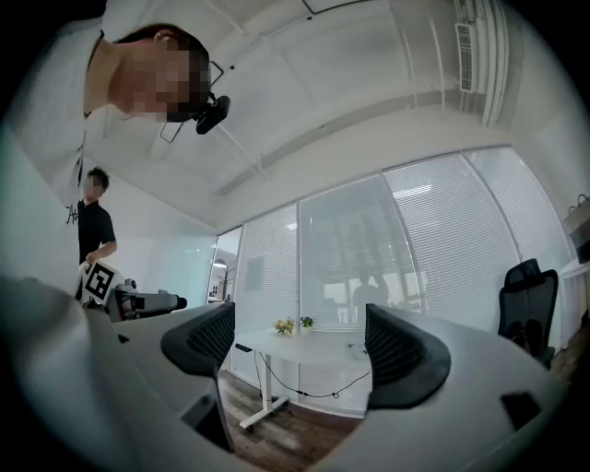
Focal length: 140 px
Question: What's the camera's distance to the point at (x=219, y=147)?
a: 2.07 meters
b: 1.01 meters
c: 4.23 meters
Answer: a

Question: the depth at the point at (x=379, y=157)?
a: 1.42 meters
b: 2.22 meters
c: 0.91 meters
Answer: a

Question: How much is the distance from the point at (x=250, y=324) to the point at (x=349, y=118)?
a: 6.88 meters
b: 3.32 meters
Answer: b

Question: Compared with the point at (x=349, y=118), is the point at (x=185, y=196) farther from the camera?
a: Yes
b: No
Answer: a

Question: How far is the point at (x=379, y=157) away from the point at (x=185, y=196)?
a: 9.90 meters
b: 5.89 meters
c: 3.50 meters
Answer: c

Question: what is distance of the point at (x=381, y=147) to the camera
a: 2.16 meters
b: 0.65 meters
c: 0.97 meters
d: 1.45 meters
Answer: d

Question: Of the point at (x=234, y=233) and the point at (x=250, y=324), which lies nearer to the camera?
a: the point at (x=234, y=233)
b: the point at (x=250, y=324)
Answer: b

